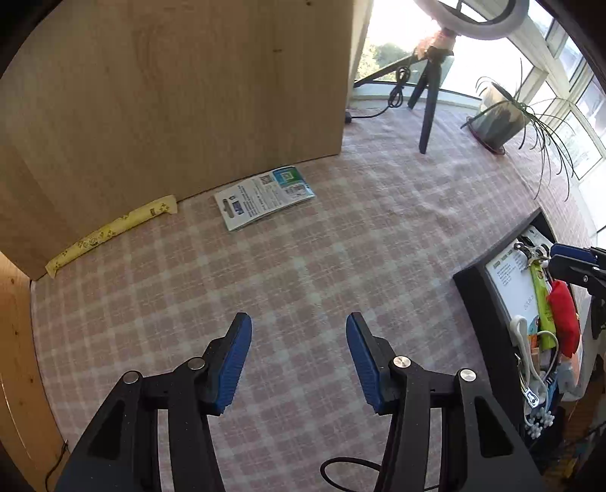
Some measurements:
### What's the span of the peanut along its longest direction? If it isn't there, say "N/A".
N/A

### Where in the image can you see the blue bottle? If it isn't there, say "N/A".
N/A

